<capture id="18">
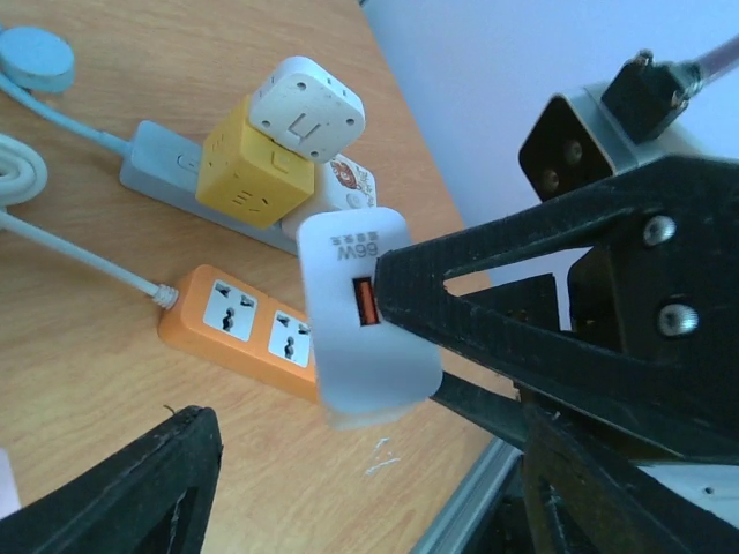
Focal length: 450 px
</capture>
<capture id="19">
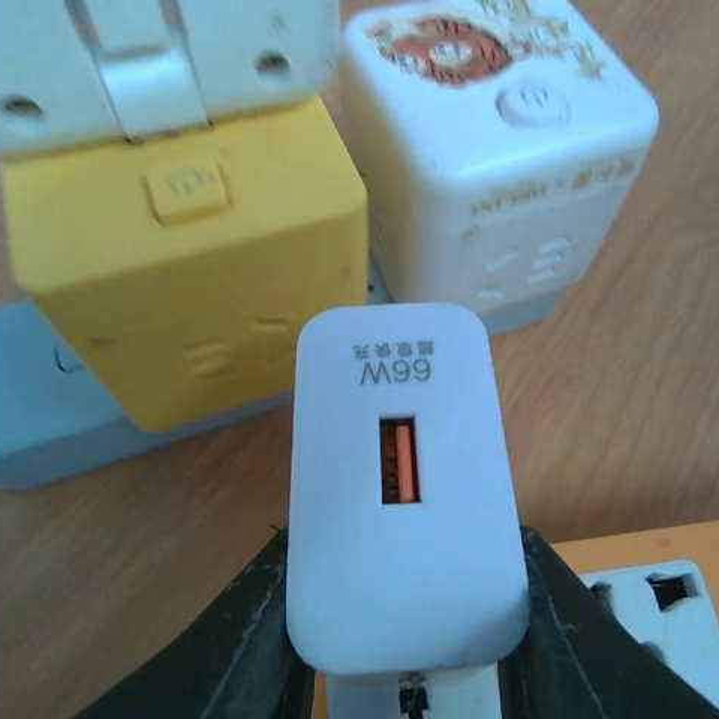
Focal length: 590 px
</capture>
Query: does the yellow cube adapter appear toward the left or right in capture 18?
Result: left
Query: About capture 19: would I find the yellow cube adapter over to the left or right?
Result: left
